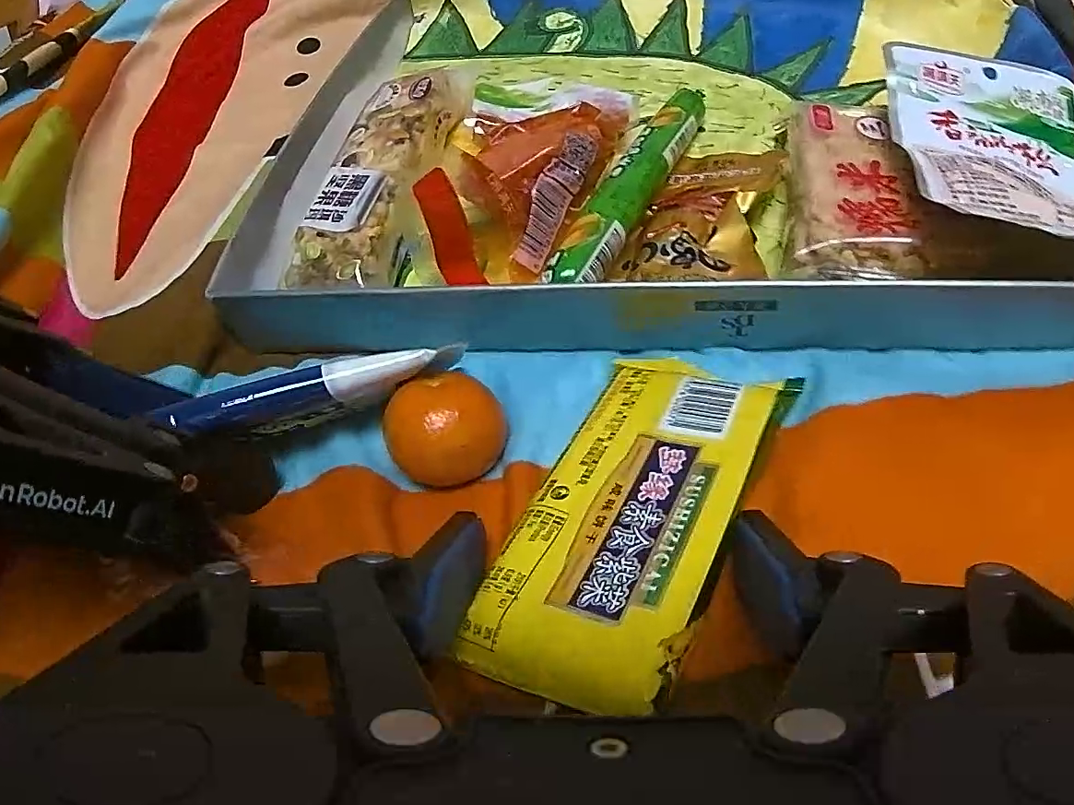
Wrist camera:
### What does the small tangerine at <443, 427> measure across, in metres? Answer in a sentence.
A gripper closing on the small tangerine at <443, 427> needs an opening of about 0.033 metres.

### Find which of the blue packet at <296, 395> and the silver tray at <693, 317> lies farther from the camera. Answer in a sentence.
In this photo, of the blue packet at <296, 395> and the silver tray at <693, 317>, the more distant one is the silver tray.

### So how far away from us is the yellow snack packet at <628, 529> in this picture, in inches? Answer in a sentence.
Along the camera's viewing axis, the yellow snack packet at <628, 529> is 5.5 inches out.

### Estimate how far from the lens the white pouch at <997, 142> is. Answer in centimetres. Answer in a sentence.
In this image, the depth of the white pouch at <997, 142> is roughly 23.5 centimetres.

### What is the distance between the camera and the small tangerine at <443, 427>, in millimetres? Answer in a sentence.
The small tangerine at <443, 427> lies at roughly 176 millimetres from the camera.

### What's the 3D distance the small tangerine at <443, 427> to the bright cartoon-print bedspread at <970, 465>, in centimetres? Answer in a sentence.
The 3D distance between the small tangerine at <443, 427> and the bright cartoon-print bedspread at <970, 465> comes to 13.8 centimetres.

